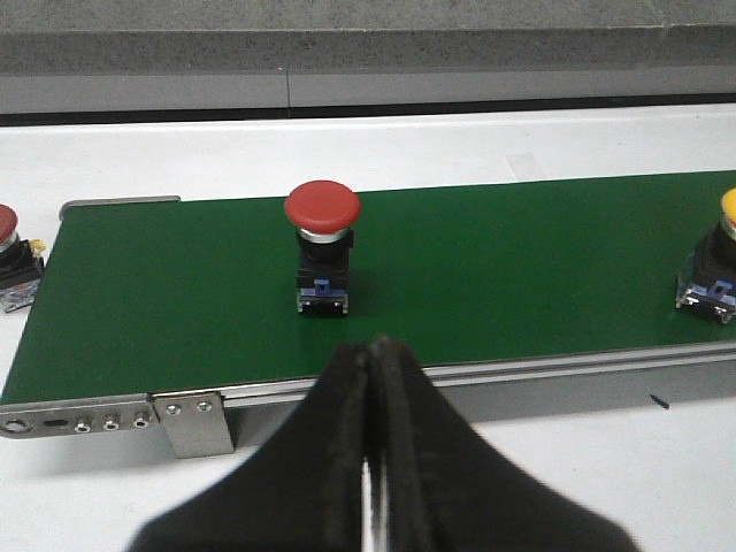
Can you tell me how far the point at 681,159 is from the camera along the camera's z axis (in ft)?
1.848

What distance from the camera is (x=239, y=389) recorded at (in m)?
0.298

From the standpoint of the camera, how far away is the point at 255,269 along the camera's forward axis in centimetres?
35.3

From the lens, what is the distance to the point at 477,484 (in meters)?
0.068

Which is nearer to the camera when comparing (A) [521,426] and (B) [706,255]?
(B) [706,255]

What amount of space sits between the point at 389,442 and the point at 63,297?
307 millimetres

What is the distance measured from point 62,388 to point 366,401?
25.2 cm

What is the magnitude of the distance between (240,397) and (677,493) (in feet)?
0.851

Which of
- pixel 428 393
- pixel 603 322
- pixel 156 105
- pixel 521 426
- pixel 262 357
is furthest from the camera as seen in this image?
pixel 156 105

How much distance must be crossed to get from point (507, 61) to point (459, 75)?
1.91 inches

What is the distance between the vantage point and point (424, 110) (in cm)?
60.7

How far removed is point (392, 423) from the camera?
8.5 cm

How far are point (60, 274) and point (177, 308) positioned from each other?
0.079 m

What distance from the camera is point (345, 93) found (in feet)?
1.913

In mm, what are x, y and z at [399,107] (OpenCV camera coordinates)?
(33, -152, 602)

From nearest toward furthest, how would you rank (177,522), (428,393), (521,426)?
(177,522) → (428,393) → (521,426)

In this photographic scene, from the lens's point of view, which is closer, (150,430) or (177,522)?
(177,522)

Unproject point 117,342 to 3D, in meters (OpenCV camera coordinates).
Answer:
(-0.138, 0.050, 0.312)

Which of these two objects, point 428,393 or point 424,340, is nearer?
point 428,393

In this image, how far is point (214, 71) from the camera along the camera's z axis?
0.542 m

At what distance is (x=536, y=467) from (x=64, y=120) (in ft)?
1.743

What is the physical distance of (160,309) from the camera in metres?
0.328

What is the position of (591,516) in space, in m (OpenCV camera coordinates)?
(0.024, 0.029, 0.062)
